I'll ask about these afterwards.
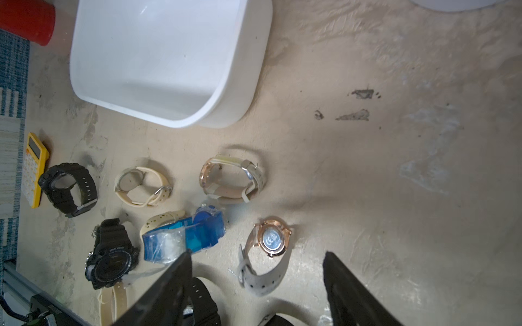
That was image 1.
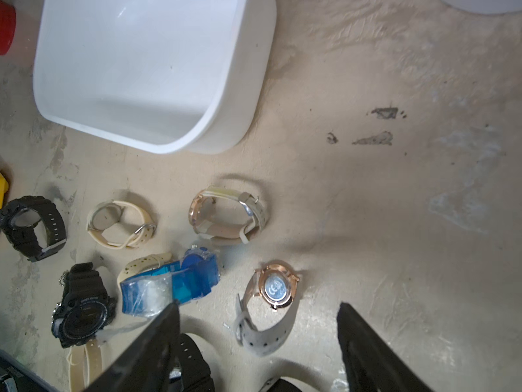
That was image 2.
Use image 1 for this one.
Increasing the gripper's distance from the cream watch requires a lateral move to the right.
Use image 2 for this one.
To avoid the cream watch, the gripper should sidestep right.
